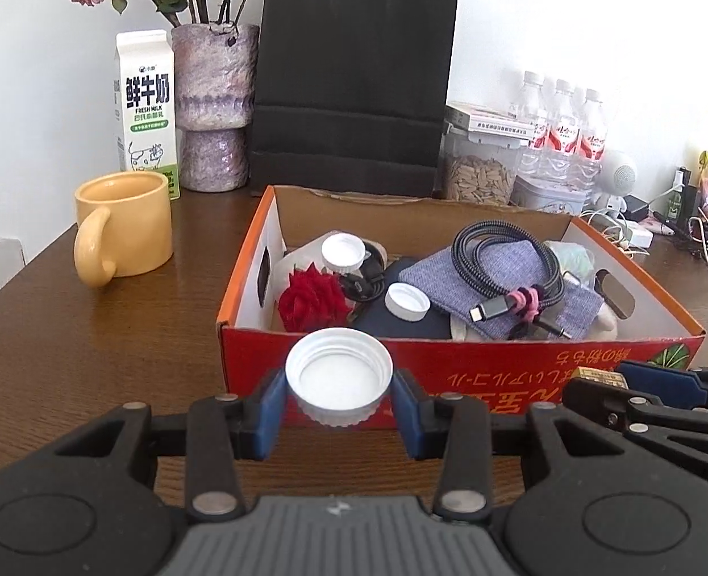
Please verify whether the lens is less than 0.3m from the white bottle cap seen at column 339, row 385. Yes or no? yes
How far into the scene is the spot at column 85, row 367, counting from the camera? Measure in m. 0.250m
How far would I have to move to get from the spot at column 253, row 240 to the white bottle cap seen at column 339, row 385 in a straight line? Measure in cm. 15.8cm
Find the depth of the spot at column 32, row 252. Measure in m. 0.723m
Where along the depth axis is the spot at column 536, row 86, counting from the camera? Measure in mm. 580mm
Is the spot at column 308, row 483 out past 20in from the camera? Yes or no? no
